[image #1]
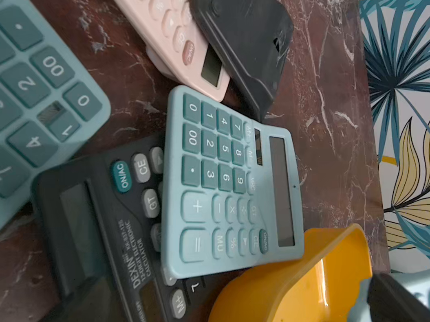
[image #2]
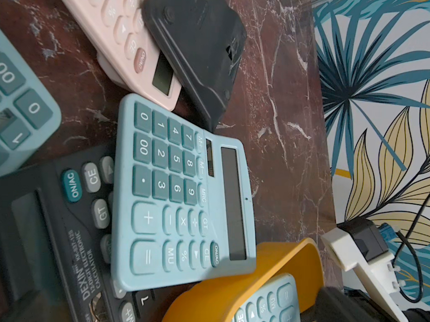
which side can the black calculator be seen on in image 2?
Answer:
Left
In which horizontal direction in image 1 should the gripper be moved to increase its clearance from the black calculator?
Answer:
Right
